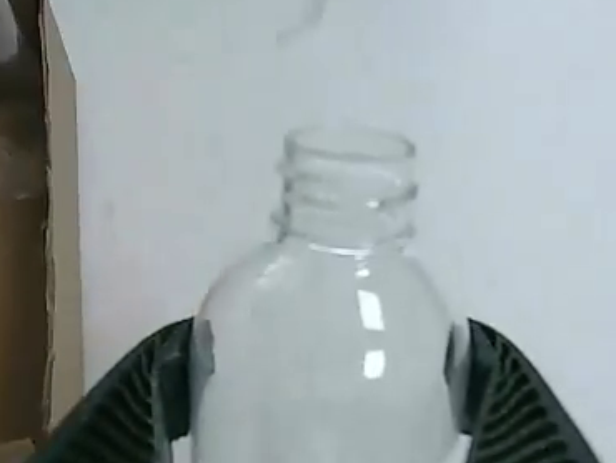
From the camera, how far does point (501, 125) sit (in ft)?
1.051

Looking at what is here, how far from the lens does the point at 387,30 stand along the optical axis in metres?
0.345

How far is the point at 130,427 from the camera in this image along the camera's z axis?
10.8 centimetres

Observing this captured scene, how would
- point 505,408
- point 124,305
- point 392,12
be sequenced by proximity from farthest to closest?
point 392,12 > point 124,305 > point 505,408

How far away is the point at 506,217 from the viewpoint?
294 millimetres

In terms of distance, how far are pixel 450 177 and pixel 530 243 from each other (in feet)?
0.139

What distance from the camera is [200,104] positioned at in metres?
0.308

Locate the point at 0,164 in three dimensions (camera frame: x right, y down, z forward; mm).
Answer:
(-109, -24, 275)

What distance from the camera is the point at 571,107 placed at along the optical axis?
0.329 m

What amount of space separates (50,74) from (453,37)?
0.183 meters

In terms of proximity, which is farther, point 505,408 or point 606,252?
point 606,252

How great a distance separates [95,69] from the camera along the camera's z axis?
0.311 metres

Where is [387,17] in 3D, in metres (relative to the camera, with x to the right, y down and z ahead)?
(0.036, -0.098, 0.349)

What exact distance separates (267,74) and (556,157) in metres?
0.127

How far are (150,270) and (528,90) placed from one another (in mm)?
184

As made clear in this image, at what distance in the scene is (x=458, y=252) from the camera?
0.928 feet

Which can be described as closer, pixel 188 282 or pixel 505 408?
pixel 505 408

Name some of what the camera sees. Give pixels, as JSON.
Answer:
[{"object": "clear bottle", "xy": [323, 267]}]
